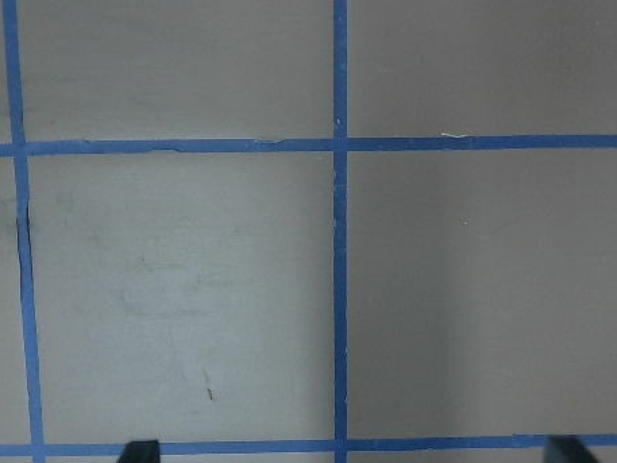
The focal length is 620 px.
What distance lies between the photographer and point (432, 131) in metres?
0.470

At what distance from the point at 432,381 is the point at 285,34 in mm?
289

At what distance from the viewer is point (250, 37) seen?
45.7 centimetres

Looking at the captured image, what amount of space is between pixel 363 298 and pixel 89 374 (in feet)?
0.726

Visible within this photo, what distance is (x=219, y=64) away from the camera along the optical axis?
459 millimetres

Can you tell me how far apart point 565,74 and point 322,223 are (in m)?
0.213

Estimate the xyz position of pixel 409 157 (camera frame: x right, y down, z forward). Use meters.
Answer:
(0.076, -0.056, 0.471)

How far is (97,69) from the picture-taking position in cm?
45.7

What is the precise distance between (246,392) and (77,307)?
146mm

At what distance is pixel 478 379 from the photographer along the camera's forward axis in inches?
19.47

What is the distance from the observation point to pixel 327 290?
1.583 feet

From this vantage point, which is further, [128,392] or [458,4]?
[128,392]

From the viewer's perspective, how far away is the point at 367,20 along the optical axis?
1.502 ft

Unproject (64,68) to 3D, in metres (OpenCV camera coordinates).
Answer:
(-0.180, -0.120, 0.456)

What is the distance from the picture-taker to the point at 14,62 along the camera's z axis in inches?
17.89

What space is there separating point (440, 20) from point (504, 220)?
157 mm

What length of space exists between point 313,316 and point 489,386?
0.150 meters

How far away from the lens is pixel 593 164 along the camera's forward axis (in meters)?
0.476

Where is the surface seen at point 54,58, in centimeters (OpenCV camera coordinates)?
(-18.6, -12.7, 45.5)

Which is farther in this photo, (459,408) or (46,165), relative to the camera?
(459,408)
